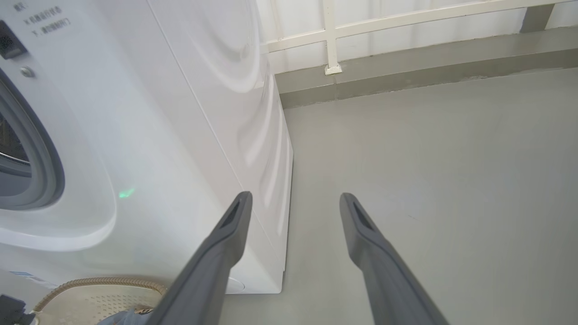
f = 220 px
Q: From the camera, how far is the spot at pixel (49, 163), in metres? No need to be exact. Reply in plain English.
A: The spot at pixel (49, 163) appears at a camera distance of 0.21 m.
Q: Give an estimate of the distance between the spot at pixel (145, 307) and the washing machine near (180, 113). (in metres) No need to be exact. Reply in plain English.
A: distance from the spot at pixel (145, 307) to the washing machine near (180, 113) is roughly 0.41 m
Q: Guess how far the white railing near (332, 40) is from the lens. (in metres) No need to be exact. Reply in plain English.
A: Along the camera's viewing axis, the white railing near (332, 40) is 0.75 m out.
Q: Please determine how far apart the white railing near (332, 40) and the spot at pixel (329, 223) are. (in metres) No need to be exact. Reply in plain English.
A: The estimated distance from the spot at pixel (329, 223) to the white railing near (332, 40) is 0.62 m.
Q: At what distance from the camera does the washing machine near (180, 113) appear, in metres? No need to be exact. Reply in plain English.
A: The depth of the washing machine near (180, 113) is 0.16 m.
